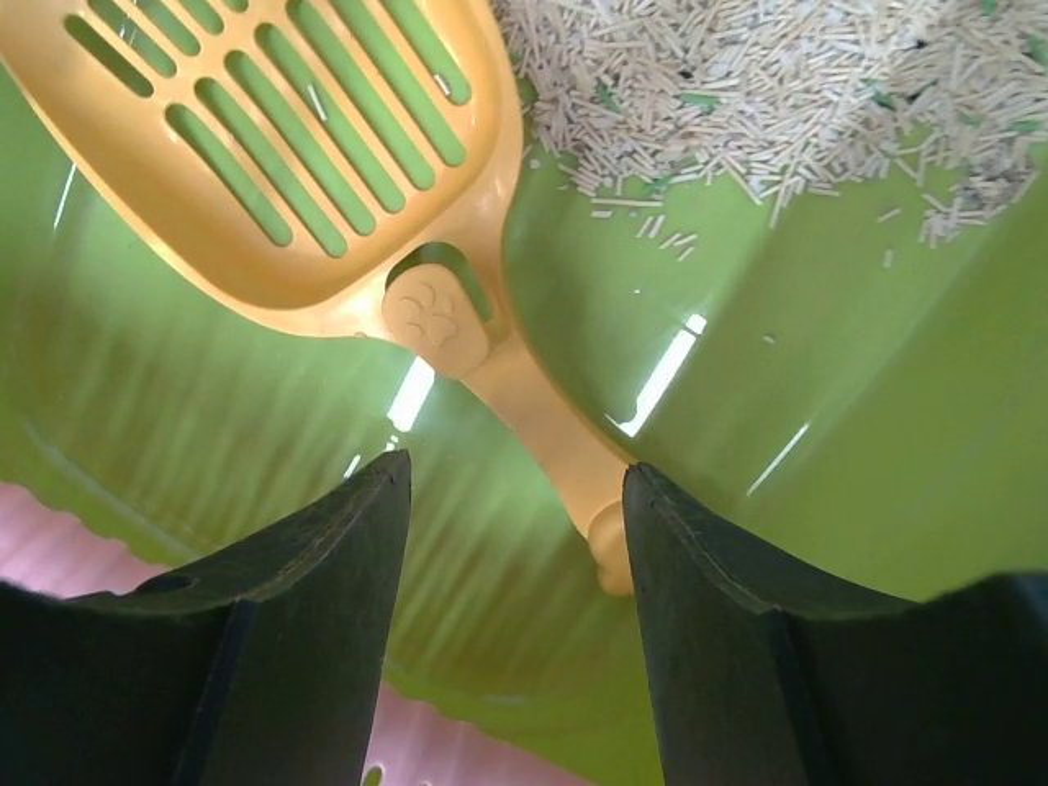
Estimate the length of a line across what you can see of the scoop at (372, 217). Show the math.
Actual span: about 9.0 cm
Edge pixels: (288, 332), (502, 44)
Apparent span = sqrt((502 - 288)^2 + (332 - 44)^2) = 359 px
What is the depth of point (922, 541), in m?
0.157
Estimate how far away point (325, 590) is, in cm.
8.8
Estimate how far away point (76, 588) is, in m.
0.135
